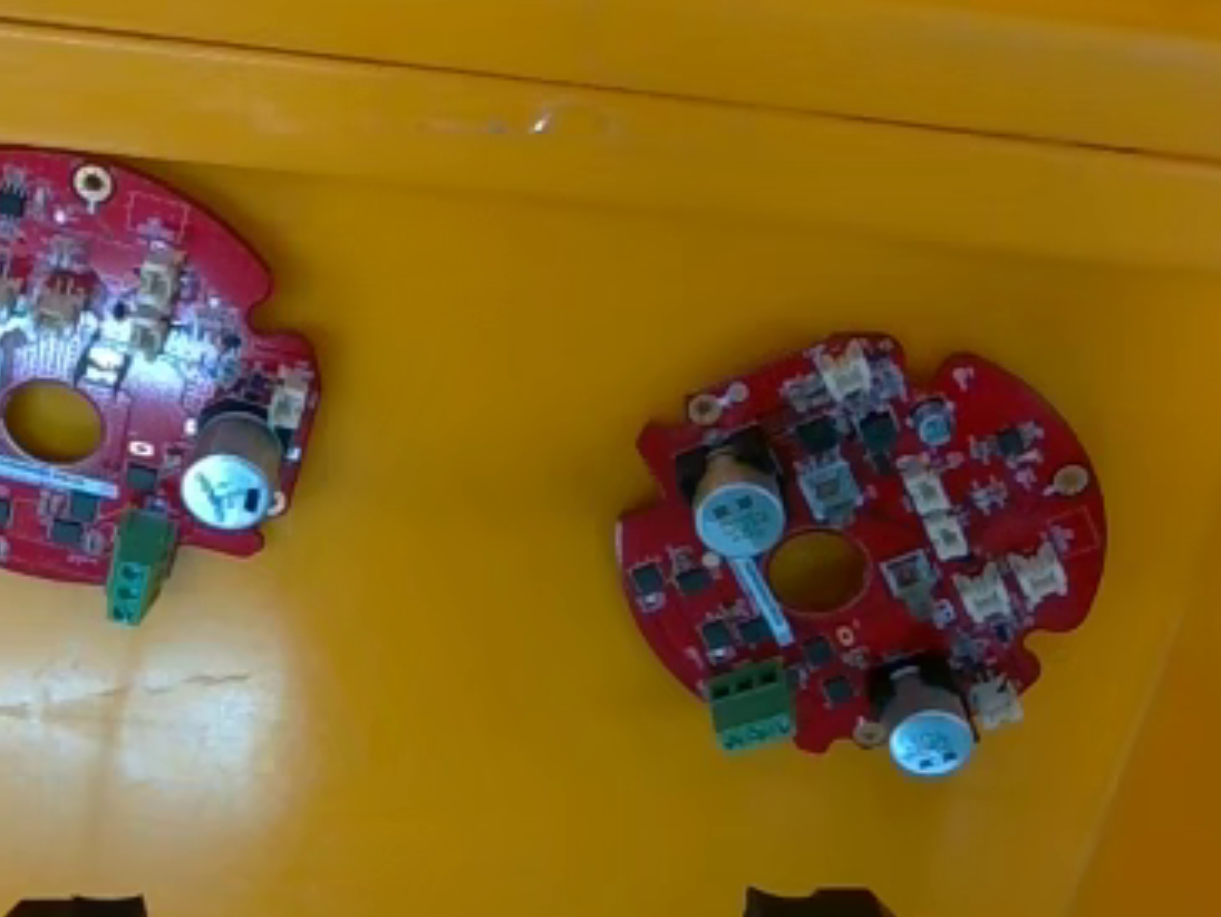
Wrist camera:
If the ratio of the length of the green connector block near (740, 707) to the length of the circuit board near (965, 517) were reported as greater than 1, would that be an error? yes
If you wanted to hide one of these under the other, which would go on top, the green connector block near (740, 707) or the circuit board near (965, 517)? the circuit board
